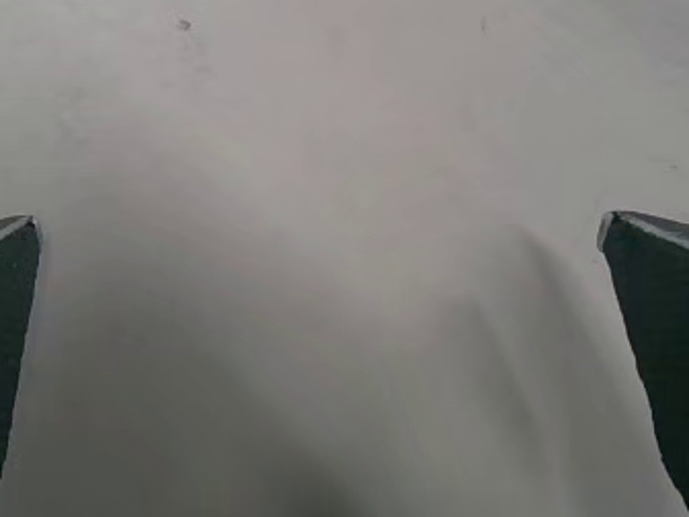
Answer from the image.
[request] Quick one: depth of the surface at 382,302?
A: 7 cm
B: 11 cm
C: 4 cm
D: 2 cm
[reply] B
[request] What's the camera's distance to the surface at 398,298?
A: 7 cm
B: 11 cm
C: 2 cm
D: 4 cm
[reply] B
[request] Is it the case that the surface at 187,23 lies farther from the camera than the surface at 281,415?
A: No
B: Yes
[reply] B
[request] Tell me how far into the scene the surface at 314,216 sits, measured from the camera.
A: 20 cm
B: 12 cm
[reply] B
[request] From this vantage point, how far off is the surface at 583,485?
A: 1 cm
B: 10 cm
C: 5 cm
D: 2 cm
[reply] B
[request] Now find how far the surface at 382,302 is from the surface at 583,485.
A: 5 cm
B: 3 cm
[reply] B
